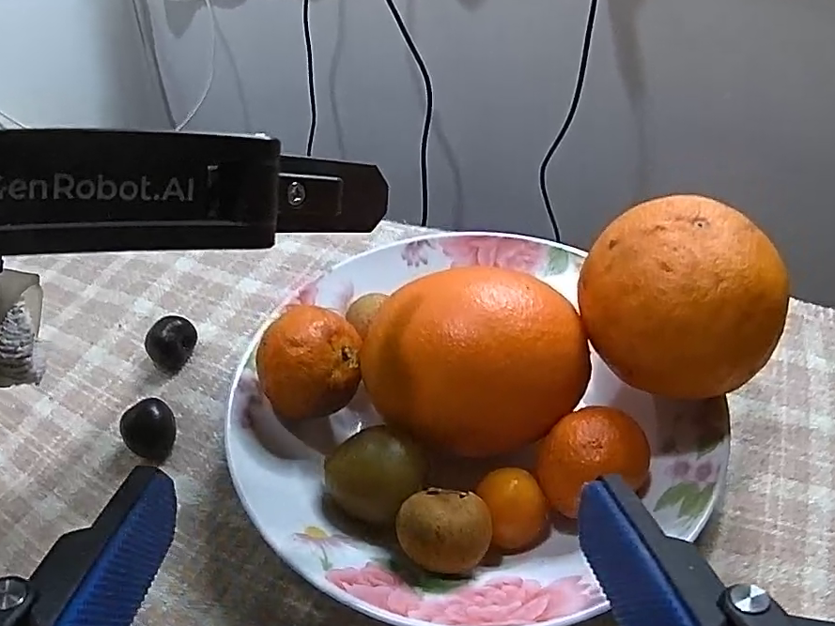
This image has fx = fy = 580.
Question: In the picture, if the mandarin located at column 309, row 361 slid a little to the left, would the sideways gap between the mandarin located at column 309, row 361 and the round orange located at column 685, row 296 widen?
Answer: yes

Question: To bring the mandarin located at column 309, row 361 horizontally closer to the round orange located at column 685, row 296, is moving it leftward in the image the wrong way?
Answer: yes

